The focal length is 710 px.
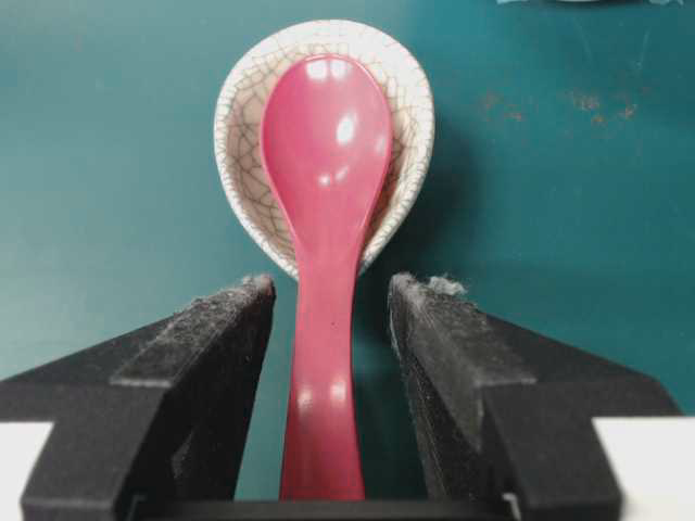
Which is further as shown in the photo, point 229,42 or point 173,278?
point 229,42

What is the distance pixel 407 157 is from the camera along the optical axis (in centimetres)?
19.4

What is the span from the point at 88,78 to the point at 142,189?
57 mm

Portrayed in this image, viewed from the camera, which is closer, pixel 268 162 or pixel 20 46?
pixel 268 162

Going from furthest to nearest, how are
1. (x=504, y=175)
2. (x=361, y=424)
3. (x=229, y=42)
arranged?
(x=229, y=42), (x=504, y=175), (x=361, y=424)

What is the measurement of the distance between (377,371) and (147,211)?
0.289ft

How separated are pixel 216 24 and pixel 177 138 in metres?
0.053

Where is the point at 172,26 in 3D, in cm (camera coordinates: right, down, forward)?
(-6.2, -8.9, 25.8)

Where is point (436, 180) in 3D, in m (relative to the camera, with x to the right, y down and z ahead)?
(0.028, -0.027, 0.214)

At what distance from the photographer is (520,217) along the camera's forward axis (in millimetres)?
205

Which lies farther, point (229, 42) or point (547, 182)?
point (229, 42)

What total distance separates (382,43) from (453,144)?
3.8cm

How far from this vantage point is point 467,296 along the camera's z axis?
193 millimetres

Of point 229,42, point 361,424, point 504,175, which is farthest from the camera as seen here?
point 229,42

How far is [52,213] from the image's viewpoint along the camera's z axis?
0.720 feet

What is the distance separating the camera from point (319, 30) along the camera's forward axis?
0.210 metres

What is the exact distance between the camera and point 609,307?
18.9 centimetres

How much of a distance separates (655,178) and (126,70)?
0.585ft

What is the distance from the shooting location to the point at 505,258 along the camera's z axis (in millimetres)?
199

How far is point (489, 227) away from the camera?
20.4 cm

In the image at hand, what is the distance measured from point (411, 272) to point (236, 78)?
0.248 feet

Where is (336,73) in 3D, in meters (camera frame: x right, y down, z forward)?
(-0.002, -0.057, 0.204)

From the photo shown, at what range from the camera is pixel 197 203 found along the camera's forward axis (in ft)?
0.711
